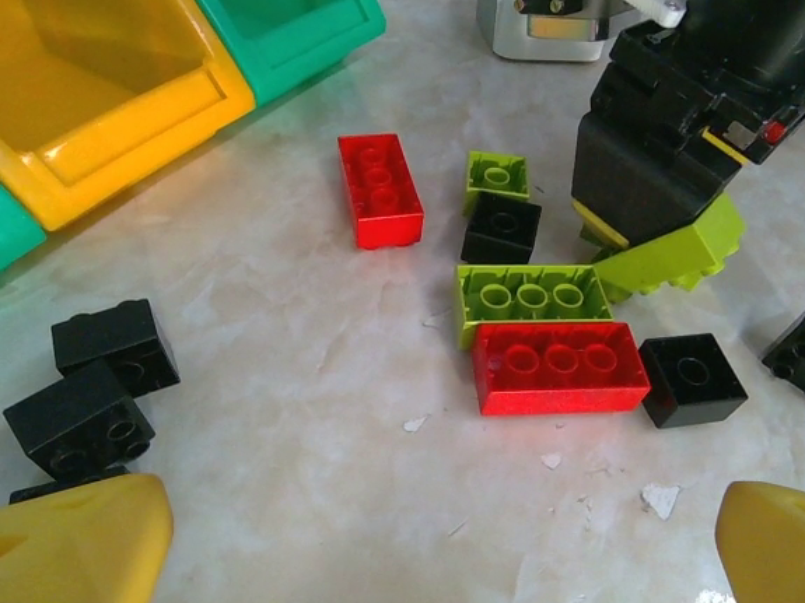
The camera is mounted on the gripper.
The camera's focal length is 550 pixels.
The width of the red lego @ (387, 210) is 0.032 m.
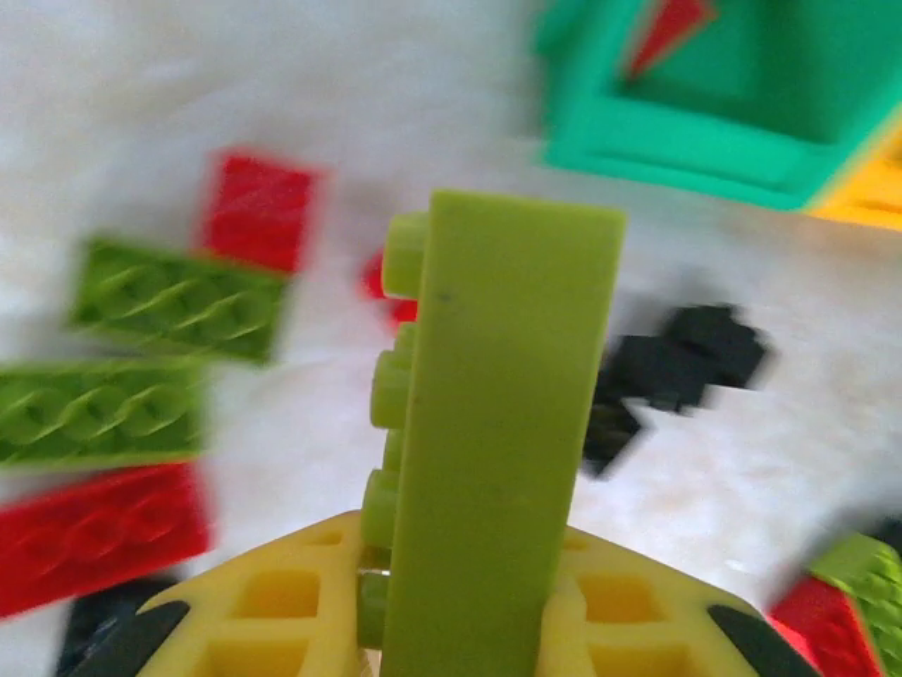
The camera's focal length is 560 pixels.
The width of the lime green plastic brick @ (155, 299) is 0.029 m.
